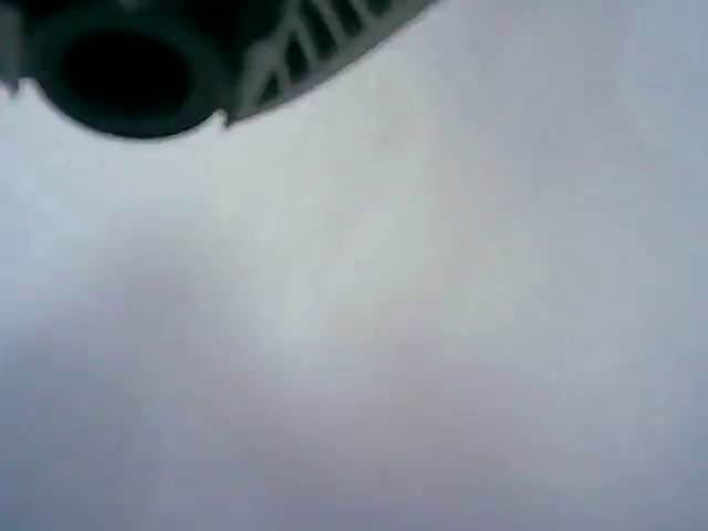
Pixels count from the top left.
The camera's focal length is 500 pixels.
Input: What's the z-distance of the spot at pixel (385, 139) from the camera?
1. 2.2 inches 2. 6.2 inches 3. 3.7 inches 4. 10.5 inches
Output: 2. 6.2 inches
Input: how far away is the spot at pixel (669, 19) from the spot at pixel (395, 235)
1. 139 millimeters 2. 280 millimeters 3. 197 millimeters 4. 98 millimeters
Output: 4. 98 millimeters
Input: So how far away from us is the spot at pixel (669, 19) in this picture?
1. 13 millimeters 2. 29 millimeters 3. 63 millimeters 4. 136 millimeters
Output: 4. 136 millimeters
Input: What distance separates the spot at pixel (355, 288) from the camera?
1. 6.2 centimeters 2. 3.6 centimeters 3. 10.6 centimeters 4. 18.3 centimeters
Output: 4. 18.3 centimeters
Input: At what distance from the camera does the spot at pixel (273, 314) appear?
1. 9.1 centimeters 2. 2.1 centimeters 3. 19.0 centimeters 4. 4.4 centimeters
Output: 3. 19.0 centimeters
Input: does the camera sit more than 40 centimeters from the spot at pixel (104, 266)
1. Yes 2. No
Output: 2. No
